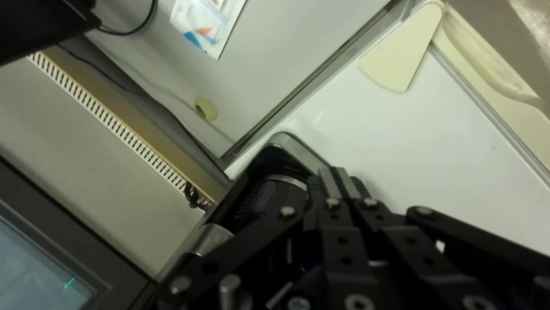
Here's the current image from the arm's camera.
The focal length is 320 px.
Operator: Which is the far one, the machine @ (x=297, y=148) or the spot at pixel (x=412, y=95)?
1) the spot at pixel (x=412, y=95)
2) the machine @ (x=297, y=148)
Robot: 2
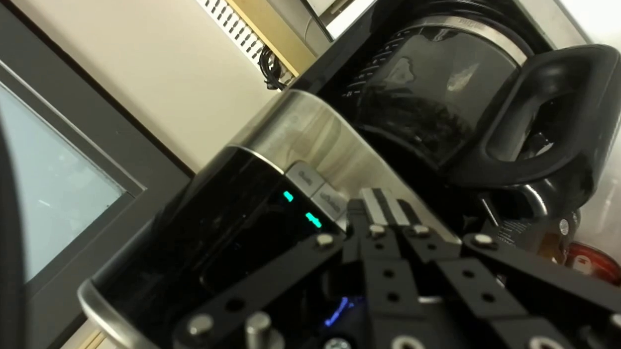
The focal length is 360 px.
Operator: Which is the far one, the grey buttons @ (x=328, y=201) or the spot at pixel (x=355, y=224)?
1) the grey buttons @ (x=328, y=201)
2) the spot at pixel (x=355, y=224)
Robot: 1
